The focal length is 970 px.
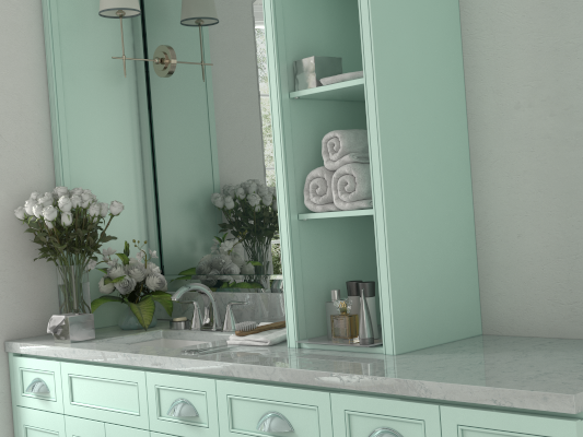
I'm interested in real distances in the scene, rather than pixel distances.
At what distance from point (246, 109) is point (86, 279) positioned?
0.99m

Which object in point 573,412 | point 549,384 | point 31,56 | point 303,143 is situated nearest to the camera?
point 573,412

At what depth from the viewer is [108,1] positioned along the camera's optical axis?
4297mm

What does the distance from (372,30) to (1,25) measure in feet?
6.68

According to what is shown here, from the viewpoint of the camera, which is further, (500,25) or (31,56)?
(31,56)

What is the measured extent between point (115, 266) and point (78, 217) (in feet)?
0.89

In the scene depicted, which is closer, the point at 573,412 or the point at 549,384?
the point at 573,412

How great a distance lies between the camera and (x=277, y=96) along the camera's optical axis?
3.29 metres

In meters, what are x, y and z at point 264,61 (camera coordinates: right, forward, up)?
(-0.11, 4.00, 0.64)

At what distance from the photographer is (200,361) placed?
321 centimetres

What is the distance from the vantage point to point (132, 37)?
15.3 ft

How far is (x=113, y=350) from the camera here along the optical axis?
3654 mm

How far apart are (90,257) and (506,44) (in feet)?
6.61

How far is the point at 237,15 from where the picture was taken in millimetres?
4106

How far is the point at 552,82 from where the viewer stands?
2978 millimetres

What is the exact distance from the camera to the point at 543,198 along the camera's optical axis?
3.03 meters

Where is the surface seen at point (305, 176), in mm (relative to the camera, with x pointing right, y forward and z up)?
(50, 3346, 145)

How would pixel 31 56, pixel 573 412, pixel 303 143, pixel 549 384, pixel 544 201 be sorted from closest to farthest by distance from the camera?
pixel 573 412, pixel 549 384, pixel 544 201, pixel 303 143, pixel 31 56

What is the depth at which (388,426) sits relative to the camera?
261cm

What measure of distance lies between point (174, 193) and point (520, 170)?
192 centimetres

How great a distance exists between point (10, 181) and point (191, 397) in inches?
60.9

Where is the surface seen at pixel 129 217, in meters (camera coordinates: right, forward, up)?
(-0.75, 4.62, 0.00)

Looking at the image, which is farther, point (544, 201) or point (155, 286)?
point (155, 286)
